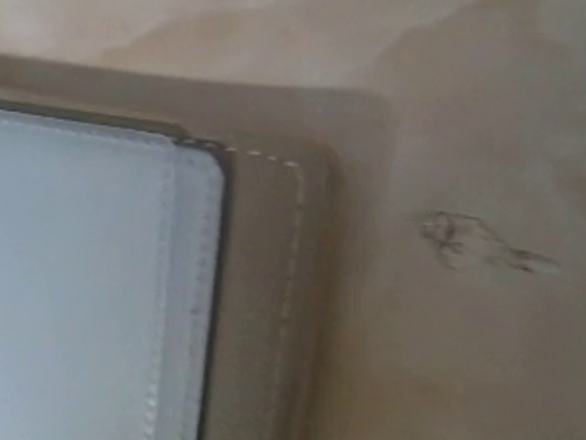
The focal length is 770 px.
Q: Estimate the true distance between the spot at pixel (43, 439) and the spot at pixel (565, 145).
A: It comes to 8.0cm.
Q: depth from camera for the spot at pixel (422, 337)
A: Depth: 10.2cm.
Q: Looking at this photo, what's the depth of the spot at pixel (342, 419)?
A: 10.6cm.
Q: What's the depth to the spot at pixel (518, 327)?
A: It's about 9.8cm away.
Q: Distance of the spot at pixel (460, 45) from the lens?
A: I'd say 9.6cm.
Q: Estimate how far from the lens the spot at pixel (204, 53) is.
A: I'd estimate 10.4cm.
